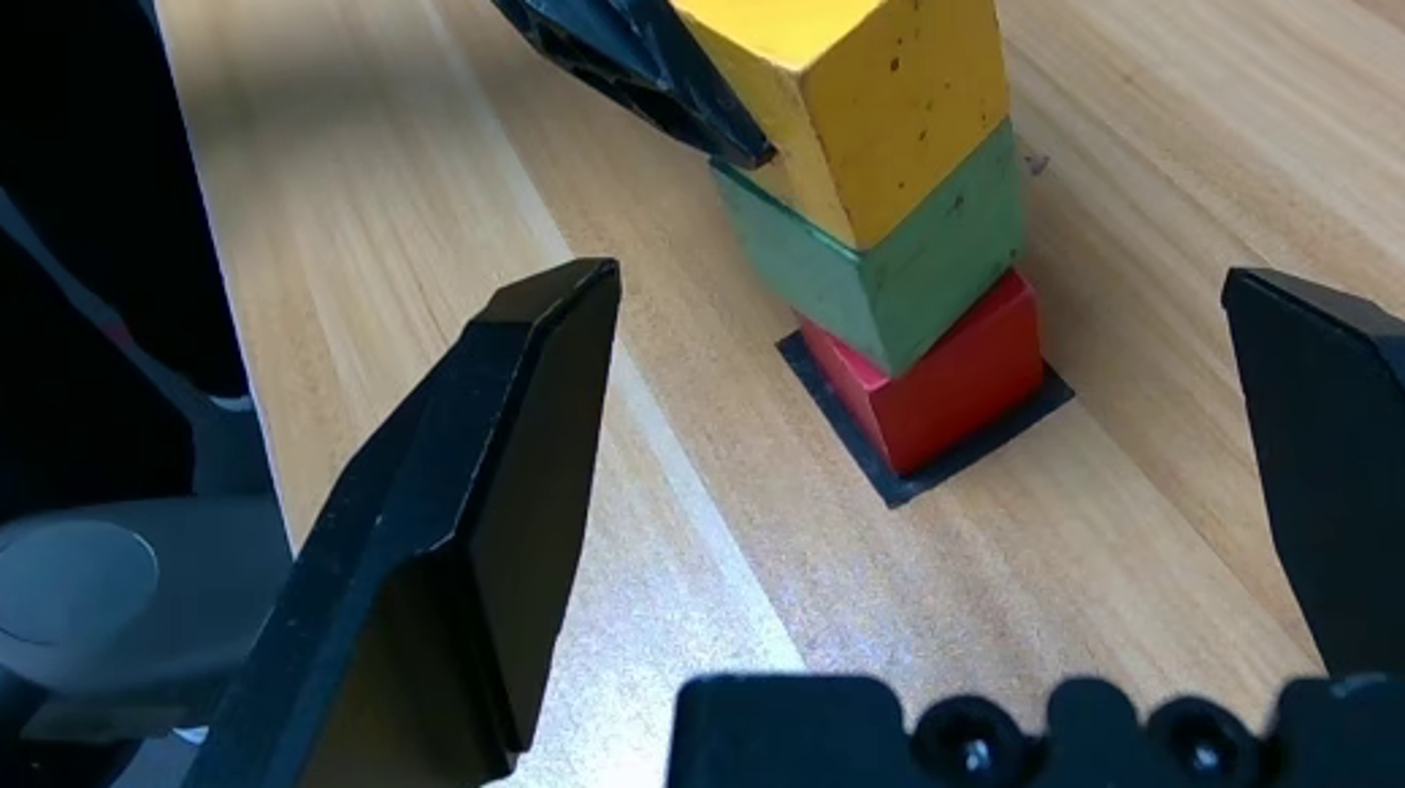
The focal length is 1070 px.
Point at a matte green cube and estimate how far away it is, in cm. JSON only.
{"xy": [891, 296], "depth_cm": 20.3}
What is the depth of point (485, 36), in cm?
38.2
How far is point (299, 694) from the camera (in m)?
0.069
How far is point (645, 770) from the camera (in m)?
0.221
